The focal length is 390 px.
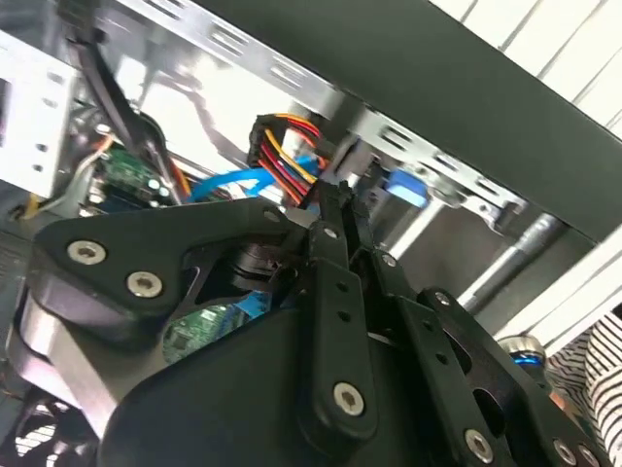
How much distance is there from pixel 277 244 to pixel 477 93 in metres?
0.09

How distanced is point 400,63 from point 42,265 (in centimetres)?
11.6

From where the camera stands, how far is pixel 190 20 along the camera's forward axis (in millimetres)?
126

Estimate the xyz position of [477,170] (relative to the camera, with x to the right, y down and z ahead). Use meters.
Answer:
(0.066, -0.024, 0.150)

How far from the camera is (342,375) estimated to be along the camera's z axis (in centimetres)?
6.6

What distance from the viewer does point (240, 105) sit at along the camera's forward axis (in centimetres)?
30.6

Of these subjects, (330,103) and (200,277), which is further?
(330,103)

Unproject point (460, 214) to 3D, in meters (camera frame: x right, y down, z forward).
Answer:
(0.099, -0.011, 0.253)

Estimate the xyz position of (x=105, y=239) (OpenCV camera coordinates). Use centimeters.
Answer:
(-3.9, 0.2, 7.4)

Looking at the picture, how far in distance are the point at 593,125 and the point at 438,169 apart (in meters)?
0.06

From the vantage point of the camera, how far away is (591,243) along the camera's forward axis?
0.17 metres

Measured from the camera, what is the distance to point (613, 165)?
0.482 feet

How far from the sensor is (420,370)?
80 mm

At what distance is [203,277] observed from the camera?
0.10 m

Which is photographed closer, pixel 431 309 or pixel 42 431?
pixel 431 309

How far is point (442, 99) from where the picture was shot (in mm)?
134

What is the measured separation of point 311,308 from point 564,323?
1.528 ft

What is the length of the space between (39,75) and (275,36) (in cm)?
9.0

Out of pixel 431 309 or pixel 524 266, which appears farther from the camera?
pixel 524 266

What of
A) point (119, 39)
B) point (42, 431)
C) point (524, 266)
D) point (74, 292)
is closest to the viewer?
point (74, 292)

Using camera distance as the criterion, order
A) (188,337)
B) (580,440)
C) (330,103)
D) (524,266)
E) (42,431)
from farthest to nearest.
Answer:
(188,337)
(42,431)
(524,266)
(330,103)
(580,440)

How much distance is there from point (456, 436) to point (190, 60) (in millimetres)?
298

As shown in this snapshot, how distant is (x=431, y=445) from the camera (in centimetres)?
6.8
